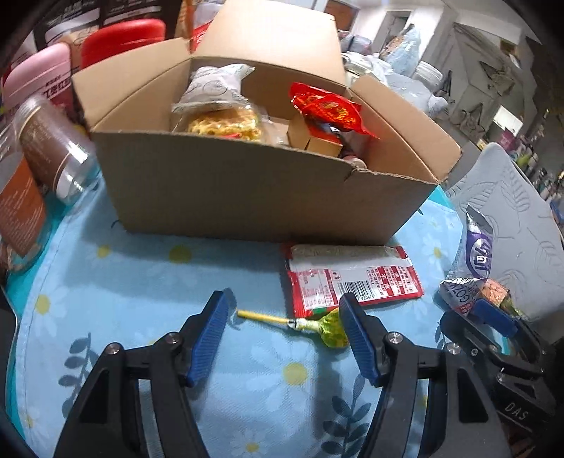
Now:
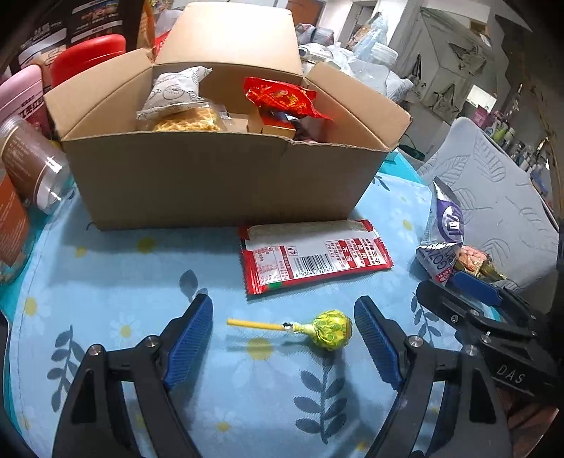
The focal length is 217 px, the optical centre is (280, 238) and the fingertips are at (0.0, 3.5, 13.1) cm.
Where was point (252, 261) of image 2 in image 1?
[297, 283]
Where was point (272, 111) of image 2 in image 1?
[316, 121]
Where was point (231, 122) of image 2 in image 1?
[272, 126]
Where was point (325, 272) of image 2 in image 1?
[366, 300]
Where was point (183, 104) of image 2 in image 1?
[224, 102]
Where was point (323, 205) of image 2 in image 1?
[366, 229]
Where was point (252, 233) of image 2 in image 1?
[296, 252]
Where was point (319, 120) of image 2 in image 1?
[364, 136]
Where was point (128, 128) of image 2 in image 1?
[162, 121]
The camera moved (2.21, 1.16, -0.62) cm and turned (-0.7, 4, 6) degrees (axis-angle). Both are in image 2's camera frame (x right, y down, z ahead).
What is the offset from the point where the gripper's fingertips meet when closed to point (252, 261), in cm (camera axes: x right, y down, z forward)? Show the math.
Same point in image 1: (297, 283)
Lens distortion: small
With the camera's turn undone = (297, 283) rotated by (0.7, -4, -6) degrees = (286, 279)
Parallax in x = 286 - 252 = 34 px
Pixels from centre = 286 - 280 = 6 px
Depth = (focal length · move right - pixels from centre · move ahead) / parallax = (217 · 2.21 - 6 · (-0.62)) / 34 = (479.57 - (-3.72)) / 34 = 483.29 / 34 = 14.2 cm
Right of the camera = (x - centre x) · depth / focal length = (252 - 280) · 14.2 / 217 = -1.8 cm
Down from the camera = (y - centre y) · depth / focal length = (261 - 238) · 14.2 / 217 = 1.5 cm
Offset = (right, down, depth) - fingertips = (-1.8, 1.5, 14.2) - (0.0, 3.5, 13.1) = (-1.8, -2.0, 1.1) cm
If I closed now, would that point be between the fingertips? no
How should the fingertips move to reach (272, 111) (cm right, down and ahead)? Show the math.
Same point in image 1: (316, 121)
Lens distortion: too large to triangulate
Depth by eye ≈ 22.2 cm
Right of the camera ≈ -1.0 cm
Down from the camera ≈ -14.8 cm
Offset = (right, down, depth) - fingertips = (-1.0, -14.8, 22.2) - (0.0, 3.5, 13.1) = (-1.0, -18.3, 9.1) cm
If I closed now, would that point be between the fingertips? no
